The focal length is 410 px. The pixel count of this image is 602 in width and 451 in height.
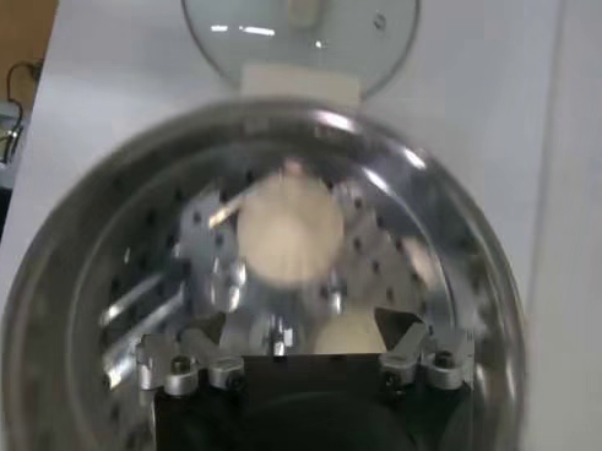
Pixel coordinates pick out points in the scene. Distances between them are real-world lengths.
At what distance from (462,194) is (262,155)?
13.7 cm

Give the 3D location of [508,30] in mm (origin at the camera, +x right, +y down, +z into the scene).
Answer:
(259, -244, 511)

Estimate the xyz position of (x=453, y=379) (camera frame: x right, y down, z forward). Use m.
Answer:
(0.055, 0.056, 0.147)

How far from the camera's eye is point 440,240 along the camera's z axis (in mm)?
277

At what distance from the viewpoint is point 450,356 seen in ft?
0.524

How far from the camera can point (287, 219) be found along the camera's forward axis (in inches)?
10.54

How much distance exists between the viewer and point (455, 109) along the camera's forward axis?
0.496 metres

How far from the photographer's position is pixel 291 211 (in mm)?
269

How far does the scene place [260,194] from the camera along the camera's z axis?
0.941 feet

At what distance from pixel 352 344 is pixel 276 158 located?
146 mm

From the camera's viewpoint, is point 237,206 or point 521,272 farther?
point 521,272

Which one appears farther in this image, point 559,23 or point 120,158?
point 559,23

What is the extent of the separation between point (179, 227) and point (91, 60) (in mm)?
278

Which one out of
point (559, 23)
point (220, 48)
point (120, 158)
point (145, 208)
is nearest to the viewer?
point (120, 158)

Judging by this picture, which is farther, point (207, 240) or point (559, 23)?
point (559, 23)

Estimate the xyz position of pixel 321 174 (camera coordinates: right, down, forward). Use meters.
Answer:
(0.015, -0.037, 0.298)

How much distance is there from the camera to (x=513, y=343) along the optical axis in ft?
0.769

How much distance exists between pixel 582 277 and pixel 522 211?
0.107m

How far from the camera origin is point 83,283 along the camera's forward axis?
0.274 metres

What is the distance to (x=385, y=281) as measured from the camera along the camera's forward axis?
11.96 inches

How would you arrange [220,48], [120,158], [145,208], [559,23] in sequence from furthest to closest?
[559,23] > [220,48] > [145,208] > [120,158]

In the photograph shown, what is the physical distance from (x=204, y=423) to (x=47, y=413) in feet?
0.548

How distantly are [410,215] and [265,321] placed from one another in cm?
13.0
